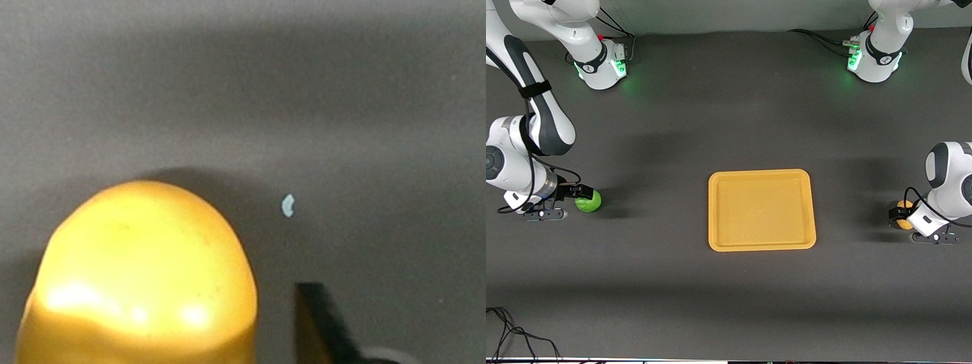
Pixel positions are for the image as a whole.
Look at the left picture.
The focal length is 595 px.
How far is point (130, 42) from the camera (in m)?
0.163
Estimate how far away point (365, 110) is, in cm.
16.5
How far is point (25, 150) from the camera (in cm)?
17.1
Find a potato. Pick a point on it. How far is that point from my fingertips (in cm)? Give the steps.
Where the fingertips would meet: pixel (140, 328), depth ≈ 16.4 cm
Potato: pixel (137, 320), depth ≈ 13.3 cm
Forward = object depth - fingertip depth = 13.3 - 16.4 = -3.1 cm
Right of the fingertips ≈ 0.2 cm
Down from the fingertips ≈ -1.4 cm
Straight-line distance = sqrt(forward^2 + right^2 + down^2) = sqrt((-3.1)^2 + 0.2^2 + (-1.4)^2) = 3.4 cm
